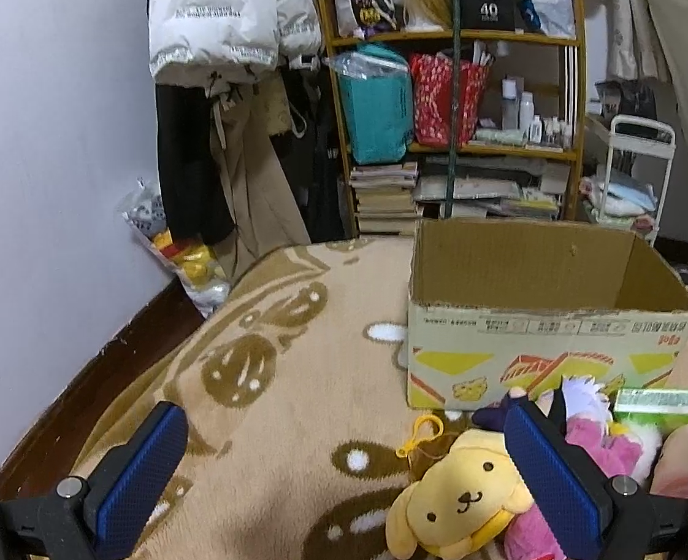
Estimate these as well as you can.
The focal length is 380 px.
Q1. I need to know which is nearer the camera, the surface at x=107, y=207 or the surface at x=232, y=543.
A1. the surface at x=232, y=543

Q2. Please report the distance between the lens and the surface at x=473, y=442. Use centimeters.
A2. around 21.8 centimeters

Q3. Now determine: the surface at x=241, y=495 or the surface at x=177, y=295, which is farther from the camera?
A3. the surface at x=177, y=295

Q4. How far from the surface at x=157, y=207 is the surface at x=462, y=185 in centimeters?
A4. around 89.4 centimeters

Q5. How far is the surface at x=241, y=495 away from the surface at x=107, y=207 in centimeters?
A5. around 101.1 centimeters

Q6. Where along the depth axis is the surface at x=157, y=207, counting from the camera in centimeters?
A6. around 99.3 centimeters

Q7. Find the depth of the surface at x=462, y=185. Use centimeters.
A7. around 105.8 centimeters

